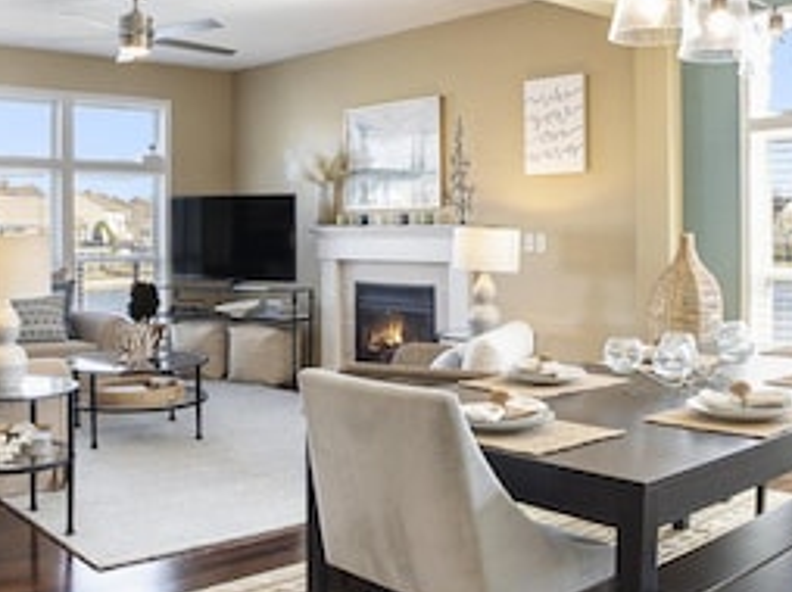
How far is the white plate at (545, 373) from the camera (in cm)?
301.8
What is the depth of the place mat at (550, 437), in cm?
228.7
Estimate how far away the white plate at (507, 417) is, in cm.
229.7
